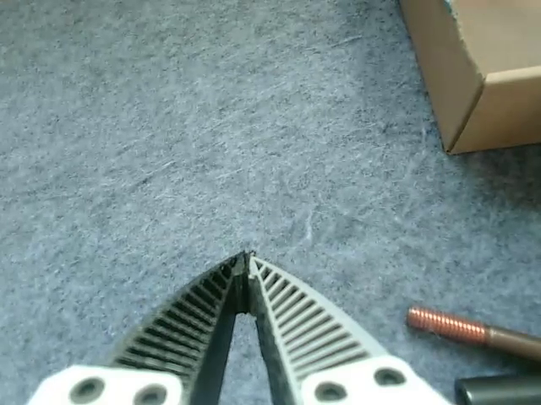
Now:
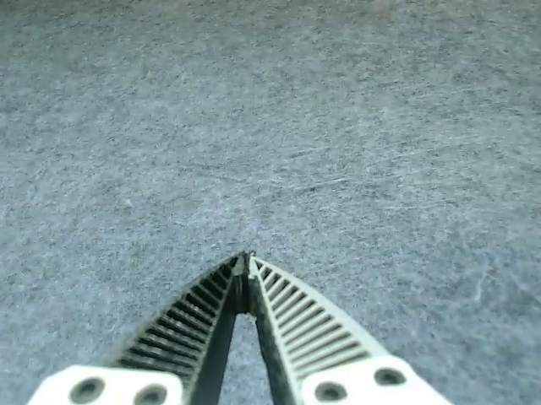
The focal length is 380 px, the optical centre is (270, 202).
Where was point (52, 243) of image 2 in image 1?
out of view
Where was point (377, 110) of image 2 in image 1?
[191, 82]
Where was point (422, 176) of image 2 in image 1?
[243, 137]
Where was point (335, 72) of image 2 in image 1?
[144, 55]
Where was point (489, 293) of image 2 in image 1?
[319, 228]
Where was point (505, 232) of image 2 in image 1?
[323, 167]
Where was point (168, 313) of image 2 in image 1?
on the gripper
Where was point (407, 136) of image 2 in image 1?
[224, 101]
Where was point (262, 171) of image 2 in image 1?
[91, 179]
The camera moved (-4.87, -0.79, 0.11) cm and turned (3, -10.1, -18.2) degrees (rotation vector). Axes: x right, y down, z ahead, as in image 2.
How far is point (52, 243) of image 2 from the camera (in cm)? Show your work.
Same point in image 1: out of view, so can't triangulate
Depth by eye ≈ 22.8 cm
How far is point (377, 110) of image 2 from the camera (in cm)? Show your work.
Same point in image 1: (191, 82)
Lens distortion: small
With the camera's turn undone = (191, 82) rotated by (-3, 10.1, 18.2) degrees = (296, 97)
Parallax in x = 296 − 377 = -81 px
Pixels from centre = 296 − 270 = 26 px
Depth = (focal length × move right − pixels from centre × move ahead) ÷ parallax = (380 × (-4.87) − 26 × 0.11) ÷ (-81) = (-1850.6 − 2.86) ÷ (-81) = -1853.46 ÷ (-81) = 22.9 cm
